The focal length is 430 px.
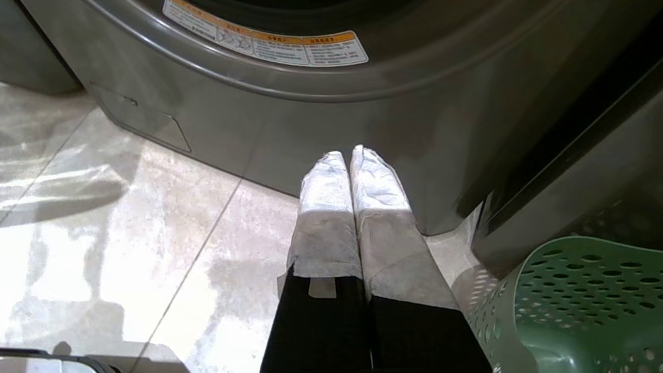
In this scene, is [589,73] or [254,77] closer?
[589,73]

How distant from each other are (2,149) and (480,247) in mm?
864

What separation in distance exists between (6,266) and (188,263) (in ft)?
0.970

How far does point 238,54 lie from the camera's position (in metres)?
0.492

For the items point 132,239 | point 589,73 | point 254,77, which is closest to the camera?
point 589,73

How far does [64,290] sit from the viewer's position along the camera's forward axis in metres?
0.661

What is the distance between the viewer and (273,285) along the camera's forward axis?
693 mm

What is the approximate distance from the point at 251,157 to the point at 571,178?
0.431 meters

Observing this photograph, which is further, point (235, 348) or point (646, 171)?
point (235, 348)

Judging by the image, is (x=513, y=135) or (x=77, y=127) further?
(x=77, y=127)

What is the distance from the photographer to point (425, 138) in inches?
18.85

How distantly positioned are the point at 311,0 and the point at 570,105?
269 mm

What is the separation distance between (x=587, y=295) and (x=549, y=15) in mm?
377

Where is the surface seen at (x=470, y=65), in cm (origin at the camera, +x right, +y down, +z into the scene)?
(11.9, -10.3, 36.7)

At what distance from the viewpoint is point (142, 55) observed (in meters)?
0.518

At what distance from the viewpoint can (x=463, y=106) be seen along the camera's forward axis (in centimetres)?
41.4

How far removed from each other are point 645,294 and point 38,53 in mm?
952

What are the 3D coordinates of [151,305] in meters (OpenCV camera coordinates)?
(-0.284, 0.187, 0.659)

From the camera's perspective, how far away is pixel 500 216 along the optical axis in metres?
0.614

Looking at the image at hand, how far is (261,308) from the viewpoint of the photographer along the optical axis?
668 mm

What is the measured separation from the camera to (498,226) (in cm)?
61.6

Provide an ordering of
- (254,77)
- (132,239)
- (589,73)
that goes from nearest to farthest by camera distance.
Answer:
(589,73), (254,77), (132,239)

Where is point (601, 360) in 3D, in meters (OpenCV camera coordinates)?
(0.386, 0.248, 0.621)
